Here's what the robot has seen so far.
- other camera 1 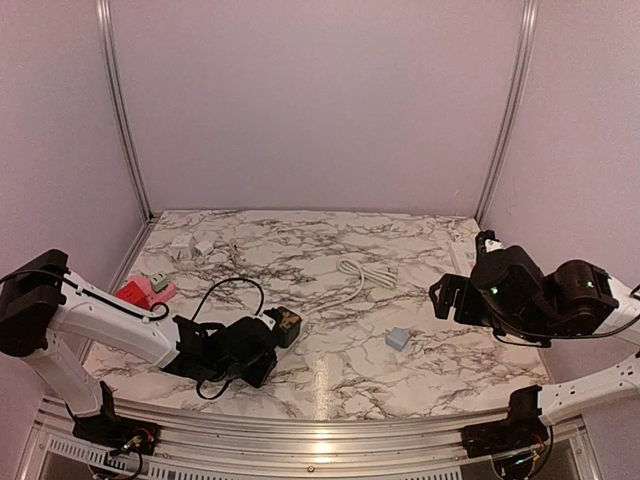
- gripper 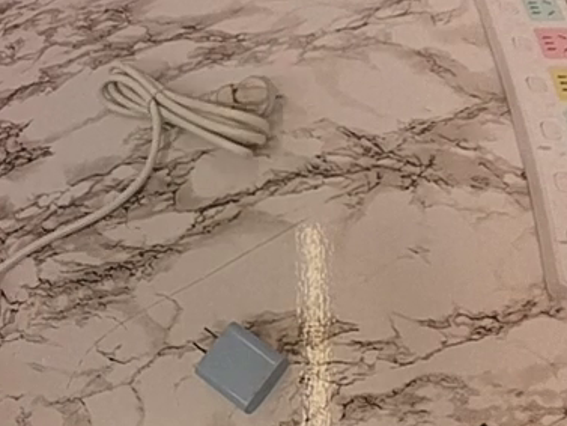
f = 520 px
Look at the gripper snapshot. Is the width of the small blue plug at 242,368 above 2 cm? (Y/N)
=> Y
